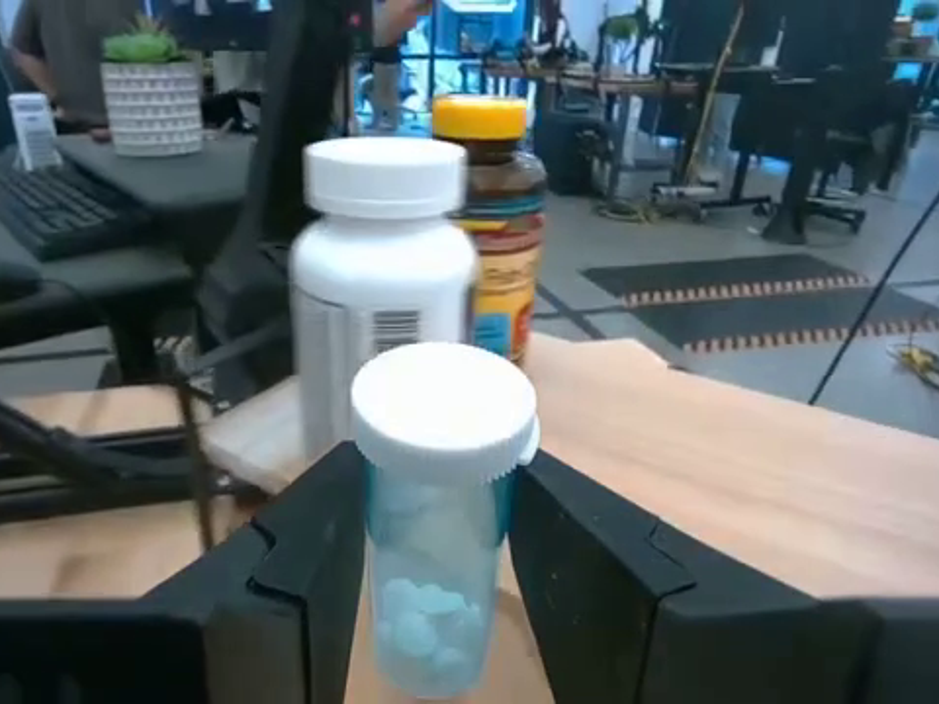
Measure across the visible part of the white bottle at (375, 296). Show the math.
True span ~ 6.1 cm
Edges: (291, 300), (469, 292)
Apparent span = sqrt((469 - 291)**2 + (300 - 292)**2) = 178 px
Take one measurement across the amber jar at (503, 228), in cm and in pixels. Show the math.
True span ~ 12.6 cm
Edges: (478, 95), (525, 343)
Apparent span = sqrt((525 - 478)**2 + (343 - 95)**2) = 252 px
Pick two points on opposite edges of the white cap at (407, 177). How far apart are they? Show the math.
True span ~ 5.0 cm
Edges: (306, 177), (464, 177)
Apparent span = 464 - 306 = 158 px
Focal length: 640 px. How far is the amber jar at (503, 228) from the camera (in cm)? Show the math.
Distance = focal length * true span / apparent span = 640 * 12.6 / 252 = 32.0 cm
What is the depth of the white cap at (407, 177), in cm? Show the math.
Distance = focal length * true span / apparent span = 640 * 5.0 / 158 = 20.3 cm
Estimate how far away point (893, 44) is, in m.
3.365
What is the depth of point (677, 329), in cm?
269.0
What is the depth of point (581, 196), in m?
4.650
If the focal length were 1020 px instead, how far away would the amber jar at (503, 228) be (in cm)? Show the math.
Distance = focal length * true span / apparent span = 1020 * 12.6 / 252 = 51.0 cm
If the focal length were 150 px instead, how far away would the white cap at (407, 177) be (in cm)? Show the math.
Distance = focal length * true span / apparent span = 150 * 5.0 / 158 = 4.7 cm
